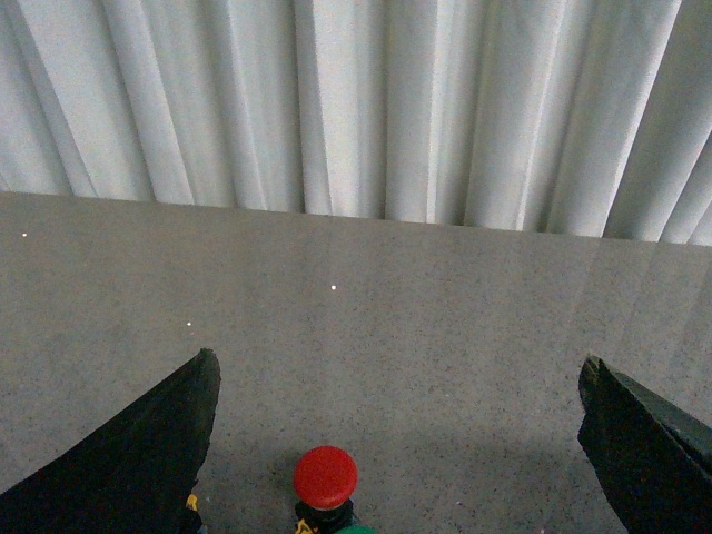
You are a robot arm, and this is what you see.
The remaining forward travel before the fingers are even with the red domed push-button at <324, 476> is 3.5 in.
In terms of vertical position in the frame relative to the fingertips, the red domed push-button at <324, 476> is further down.
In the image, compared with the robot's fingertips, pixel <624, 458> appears lower.
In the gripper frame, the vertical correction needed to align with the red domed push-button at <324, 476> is 6.4 in down.
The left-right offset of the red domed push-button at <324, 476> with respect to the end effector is 1.1 in left.
